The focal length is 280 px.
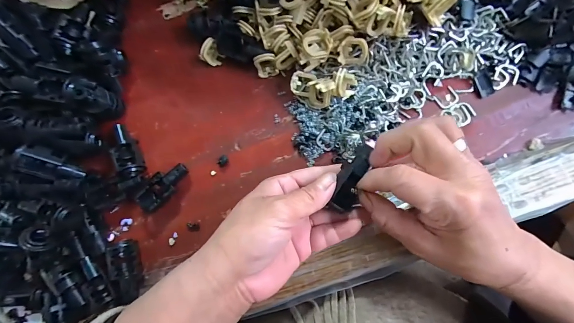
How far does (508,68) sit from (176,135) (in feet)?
1.051

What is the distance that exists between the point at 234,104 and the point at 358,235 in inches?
6.76

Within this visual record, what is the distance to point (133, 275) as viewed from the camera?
27.0 centimetres

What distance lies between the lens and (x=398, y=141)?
0.177 m

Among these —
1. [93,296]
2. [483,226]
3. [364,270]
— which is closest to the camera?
[483,226]

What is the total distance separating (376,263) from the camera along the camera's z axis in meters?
0.238

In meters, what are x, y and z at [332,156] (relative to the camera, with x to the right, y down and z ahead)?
(0.043, -0.005, 0.265)

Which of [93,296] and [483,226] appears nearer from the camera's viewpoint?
[483,226]

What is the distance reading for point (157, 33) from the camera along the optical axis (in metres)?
0.308

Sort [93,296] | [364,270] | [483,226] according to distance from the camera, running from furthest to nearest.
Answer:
[93,296] > [364,270] > [483,226]

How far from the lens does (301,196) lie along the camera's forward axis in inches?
7.38

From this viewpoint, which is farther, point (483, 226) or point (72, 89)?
point (72, 89)

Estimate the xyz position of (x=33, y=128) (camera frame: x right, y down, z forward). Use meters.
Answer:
(-0.228, -0.030, 0.253)

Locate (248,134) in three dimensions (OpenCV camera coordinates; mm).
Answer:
(-39, -27, 281)

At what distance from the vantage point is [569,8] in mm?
232

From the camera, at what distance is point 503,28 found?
0.807ft

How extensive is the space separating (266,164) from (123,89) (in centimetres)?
17.6

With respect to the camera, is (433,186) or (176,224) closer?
(433,186)

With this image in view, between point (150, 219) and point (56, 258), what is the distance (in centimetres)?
9.4

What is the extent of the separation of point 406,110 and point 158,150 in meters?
0.248

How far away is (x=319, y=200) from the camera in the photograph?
0.192 meters

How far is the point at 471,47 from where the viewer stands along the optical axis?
0.252 m

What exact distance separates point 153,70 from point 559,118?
1.278ft
